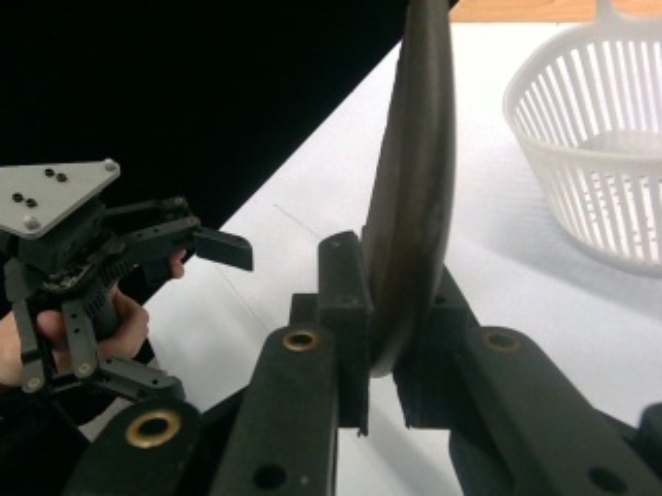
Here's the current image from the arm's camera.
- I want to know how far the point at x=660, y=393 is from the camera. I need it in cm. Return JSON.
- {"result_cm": 21.4}
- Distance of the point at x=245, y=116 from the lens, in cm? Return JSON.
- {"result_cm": 107.2}
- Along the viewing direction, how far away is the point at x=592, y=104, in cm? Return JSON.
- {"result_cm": 28.8}
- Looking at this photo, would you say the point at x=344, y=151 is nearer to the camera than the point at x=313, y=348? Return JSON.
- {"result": false}
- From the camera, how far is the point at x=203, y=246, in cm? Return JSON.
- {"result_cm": 29.6}
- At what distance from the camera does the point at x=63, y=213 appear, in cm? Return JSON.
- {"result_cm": 23.1}
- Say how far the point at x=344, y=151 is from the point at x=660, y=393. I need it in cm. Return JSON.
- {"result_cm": 35.9}
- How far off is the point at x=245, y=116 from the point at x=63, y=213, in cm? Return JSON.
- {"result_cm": 89.4}
